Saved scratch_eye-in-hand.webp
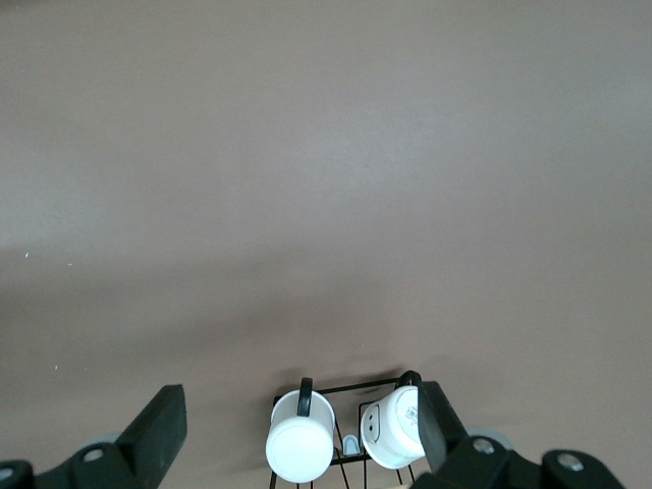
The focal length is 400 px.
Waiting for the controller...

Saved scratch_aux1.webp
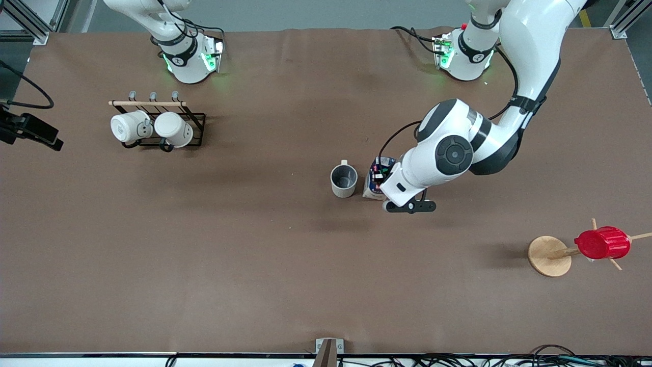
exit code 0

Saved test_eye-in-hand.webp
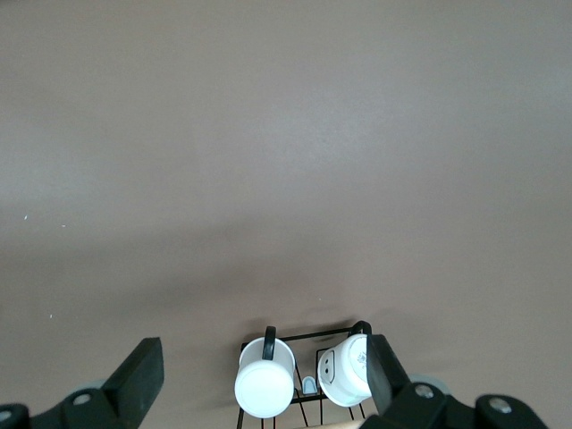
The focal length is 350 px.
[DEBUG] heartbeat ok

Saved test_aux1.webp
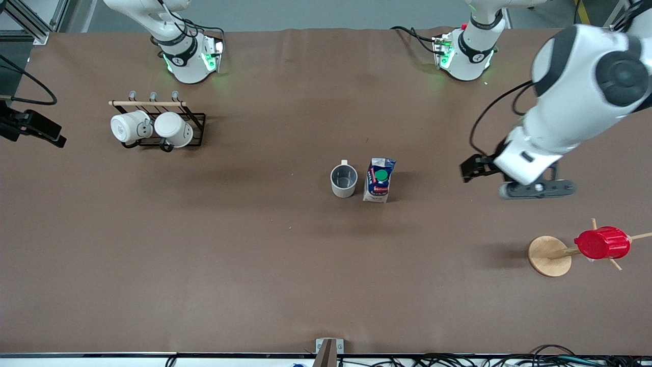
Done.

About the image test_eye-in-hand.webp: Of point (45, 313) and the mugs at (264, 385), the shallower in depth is the mugs at (264, 385).
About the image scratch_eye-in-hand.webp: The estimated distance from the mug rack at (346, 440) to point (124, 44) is 642 millimetres.
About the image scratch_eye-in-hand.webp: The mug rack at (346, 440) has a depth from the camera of 520 millimetres.
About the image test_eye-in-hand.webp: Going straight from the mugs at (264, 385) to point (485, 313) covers 445 millimetres.
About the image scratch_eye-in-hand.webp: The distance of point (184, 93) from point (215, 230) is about 209 millimetres.
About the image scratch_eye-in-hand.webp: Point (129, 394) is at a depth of 643 millimetres.
